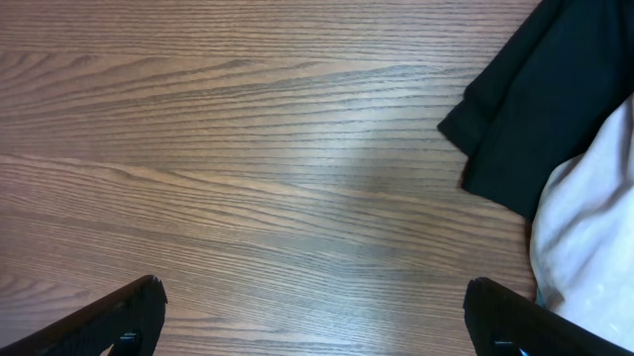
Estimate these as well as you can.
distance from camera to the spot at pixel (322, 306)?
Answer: 33.7 centimeters
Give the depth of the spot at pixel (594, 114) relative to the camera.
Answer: 24.5 centimeters
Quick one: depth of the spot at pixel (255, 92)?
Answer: 32.0 centimeters
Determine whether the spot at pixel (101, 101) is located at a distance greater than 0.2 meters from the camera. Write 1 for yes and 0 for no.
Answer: 1
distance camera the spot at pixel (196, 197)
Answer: 35.0 centimeters
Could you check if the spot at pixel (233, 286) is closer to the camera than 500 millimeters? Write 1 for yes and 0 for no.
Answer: 1
